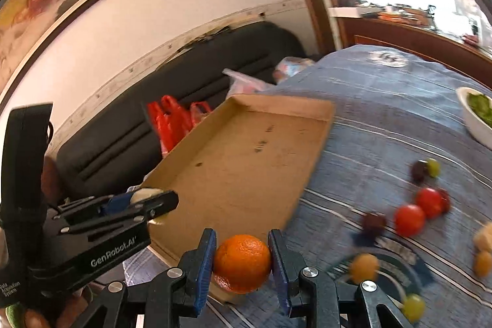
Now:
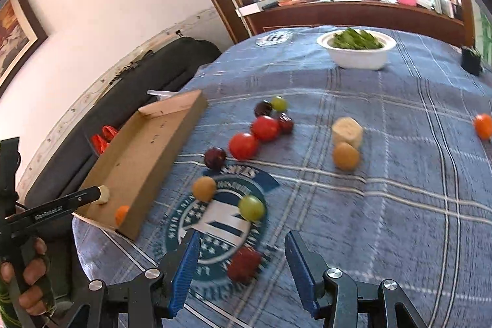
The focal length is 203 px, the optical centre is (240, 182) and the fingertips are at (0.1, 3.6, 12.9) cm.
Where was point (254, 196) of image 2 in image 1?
[417, 293]
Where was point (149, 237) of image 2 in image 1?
[267, 309]
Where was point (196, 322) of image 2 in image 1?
out of view
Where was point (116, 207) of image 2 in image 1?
[199, 231]
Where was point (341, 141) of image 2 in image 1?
[487, 249]
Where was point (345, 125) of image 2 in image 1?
out of view
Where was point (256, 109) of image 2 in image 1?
[413, 167]
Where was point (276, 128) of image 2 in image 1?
[440, 207]
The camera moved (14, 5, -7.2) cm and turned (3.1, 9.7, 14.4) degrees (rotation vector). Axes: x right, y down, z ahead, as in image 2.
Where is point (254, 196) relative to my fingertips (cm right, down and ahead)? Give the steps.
In image 1: (417, 293)
Lens distortion: too large to triangulate
Depth ~ 19.0 cm
Right of the camera = (x - centre x) * depth / focal length = (254 - 240) * 19.0 / 203 = 1.3 cm
Down from the camera = (y - centre y) * depth / focal length = (196 - 182) * 19.0 / 203 = 1.3 cm
From the fingertips = (right, down, depth) - fingertips = (1.3, 1.3, 19.0) - (0.1, 3.6, 12.9) = (1.2, -2.3, 6.1) cm
Would the fingertips close on that exact spot? no
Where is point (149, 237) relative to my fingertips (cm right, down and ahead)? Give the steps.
In image 1: (267, 309)
Lens distortion: too large to triangulate
Depth ~ 22.8 cm
Right of the camera ~ -11.3 cm
Down from the camera ~ 6.9 cm
From the fingertips = (right, down, depth) - fingertips = (-11.3, 6.9, 22.8) - (0.1, 3.6, 12.9) = (-11.4, 3.3, 9.9) cm
Would the fingertips close on that exact spot? no
